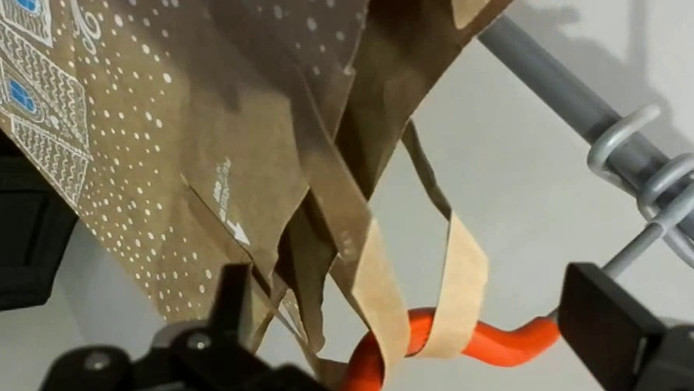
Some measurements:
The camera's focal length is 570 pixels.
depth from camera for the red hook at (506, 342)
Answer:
25.7 cm
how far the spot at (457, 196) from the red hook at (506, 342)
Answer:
45.7 cm
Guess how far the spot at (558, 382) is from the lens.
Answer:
66.1 cm
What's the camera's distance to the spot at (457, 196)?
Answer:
70.5 cm
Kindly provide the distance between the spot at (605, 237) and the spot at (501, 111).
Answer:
17.1 cm
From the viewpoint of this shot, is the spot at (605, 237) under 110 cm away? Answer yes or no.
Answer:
Yes
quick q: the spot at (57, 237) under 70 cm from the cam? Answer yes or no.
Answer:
No
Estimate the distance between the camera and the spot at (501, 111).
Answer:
65.4 cm
